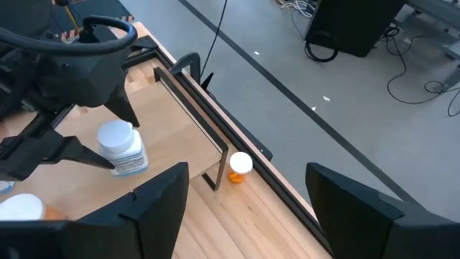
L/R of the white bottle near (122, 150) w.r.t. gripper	left
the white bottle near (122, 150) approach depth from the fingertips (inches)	6.1
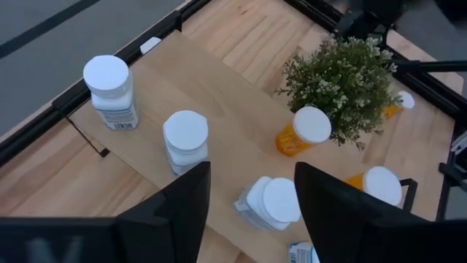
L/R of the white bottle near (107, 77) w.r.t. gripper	left
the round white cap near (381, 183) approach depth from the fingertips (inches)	5.3
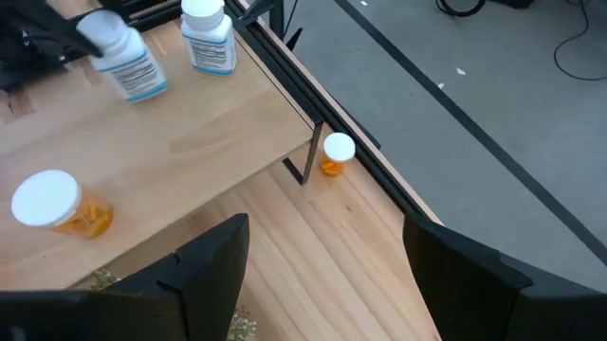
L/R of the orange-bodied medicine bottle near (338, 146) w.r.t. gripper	right
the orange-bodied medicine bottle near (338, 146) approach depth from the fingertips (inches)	12.9
